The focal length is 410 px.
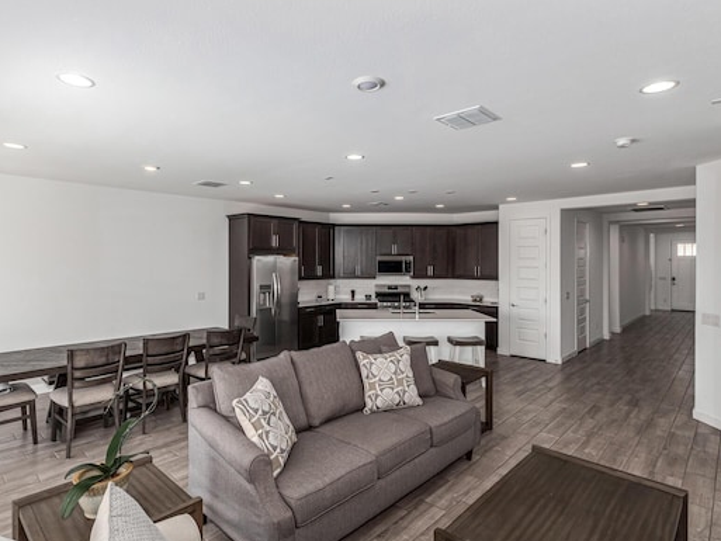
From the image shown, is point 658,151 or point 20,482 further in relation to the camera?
point 658,151

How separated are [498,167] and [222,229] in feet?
14.2

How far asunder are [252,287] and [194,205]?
1.55 meters

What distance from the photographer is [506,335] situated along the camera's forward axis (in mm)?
7466

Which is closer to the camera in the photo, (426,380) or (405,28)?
(405,28)

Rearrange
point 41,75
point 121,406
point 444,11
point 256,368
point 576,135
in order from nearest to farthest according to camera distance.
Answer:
point 444,11, point 41,75, point 256,368, point 576,135, point 121,406

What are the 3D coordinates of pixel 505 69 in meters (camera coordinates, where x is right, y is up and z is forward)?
(0.74, 1.04, 2.15)

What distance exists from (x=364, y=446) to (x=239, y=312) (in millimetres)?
4373

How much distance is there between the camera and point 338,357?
3.30 m

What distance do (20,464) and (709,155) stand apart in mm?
6659

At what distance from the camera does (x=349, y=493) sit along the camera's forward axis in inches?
91.5

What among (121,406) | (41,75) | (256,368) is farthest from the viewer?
(121,406)

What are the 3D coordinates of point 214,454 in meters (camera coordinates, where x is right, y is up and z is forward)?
(-0.87, -1.09, 2.40)

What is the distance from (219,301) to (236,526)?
4.77 meters

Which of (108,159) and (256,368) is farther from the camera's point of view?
(108,159)

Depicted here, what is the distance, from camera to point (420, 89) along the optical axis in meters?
2.36

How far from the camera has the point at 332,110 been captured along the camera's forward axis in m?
2.65

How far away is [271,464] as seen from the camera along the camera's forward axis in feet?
7.15

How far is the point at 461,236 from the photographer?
332 inches

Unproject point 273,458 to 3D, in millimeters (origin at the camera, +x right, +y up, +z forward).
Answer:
(-490, -1045, 2268)

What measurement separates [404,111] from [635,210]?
6655 mm

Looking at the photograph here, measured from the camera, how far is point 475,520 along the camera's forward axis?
6.59 feet

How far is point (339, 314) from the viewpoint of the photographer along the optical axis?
5.61 metres
